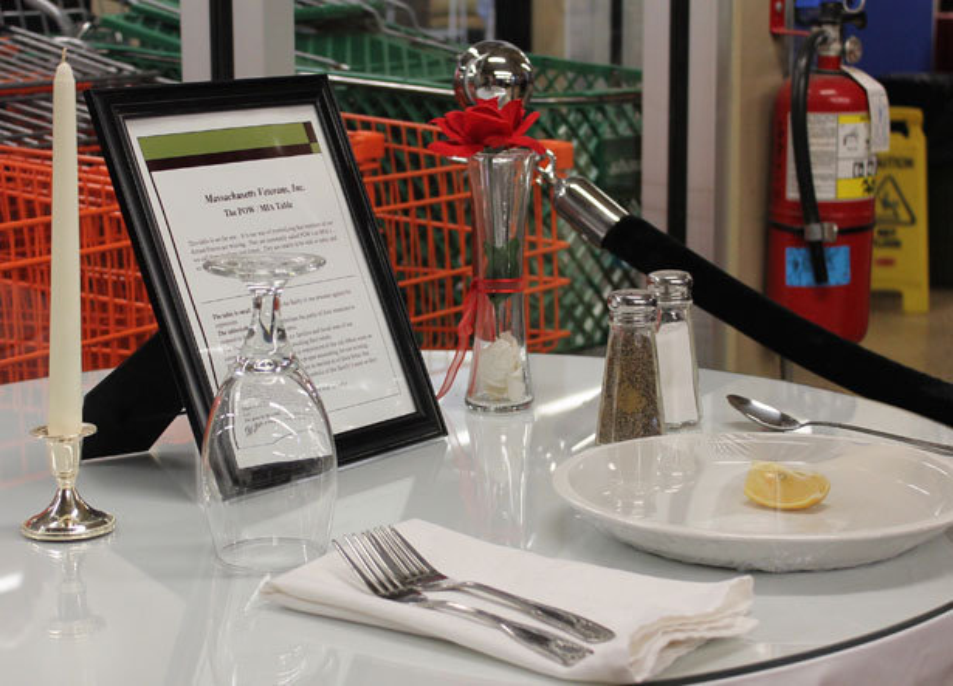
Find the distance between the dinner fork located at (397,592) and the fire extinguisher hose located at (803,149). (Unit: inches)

95.5 in

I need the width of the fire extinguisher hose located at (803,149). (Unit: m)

0.026 m

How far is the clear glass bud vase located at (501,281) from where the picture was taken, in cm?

156.8 cm

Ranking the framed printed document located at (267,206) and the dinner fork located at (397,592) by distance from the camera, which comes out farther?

the framed printed document

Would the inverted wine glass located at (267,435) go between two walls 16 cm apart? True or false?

true

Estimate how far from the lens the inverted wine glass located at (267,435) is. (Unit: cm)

122.9 cm

